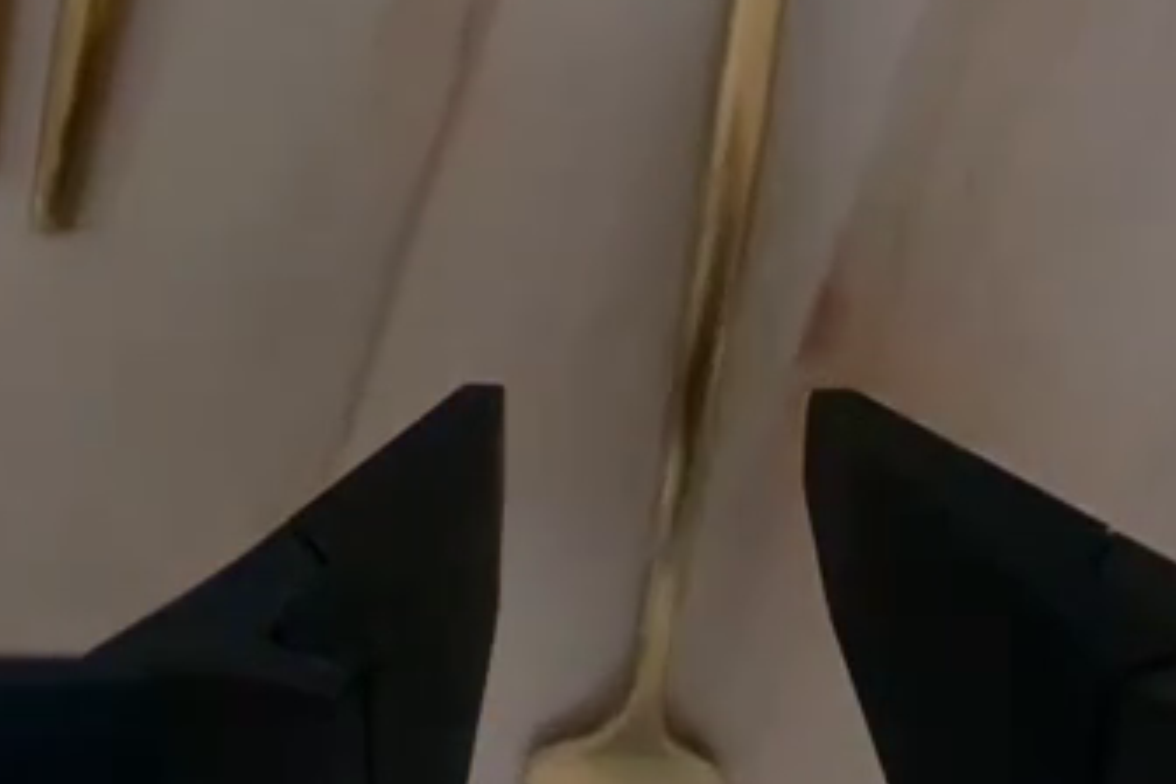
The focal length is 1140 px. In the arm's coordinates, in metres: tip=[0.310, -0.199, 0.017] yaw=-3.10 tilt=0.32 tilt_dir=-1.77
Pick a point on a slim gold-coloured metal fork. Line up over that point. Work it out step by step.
Slim gold-coloured metal fork: at (719, 274)
Where the gripper would land: (642, 404)
Gap right in the picture ≈ 0.010 m
Gap up in the picture ≈ 0.015 m
Picture right, in the arm's axes = (cos(yaw), sin(yaw)) = (cos(-3.10), sin(-3.10)) = (-0.999, -0.042)
Picture up, in the arm's axes = (-sin(yaw), cos(yaw)) = (0.042, -0.999)
Move = gap right · picture right + gap up · picture up = 0.010 · (-0.999, -0.042) + 0.015 · (0.042, -0.999) = (-0.009, -0.015) m
Goal = tip + move = (0.310, -0.199) + (-0.009, -0.015) = (0.301, -0.214) m
Distance to move = √((-0.009)² + (-0.015)²) = 0.017 m
Lined up already (within 0.02 m)? 0.017 < 0.02, so yes
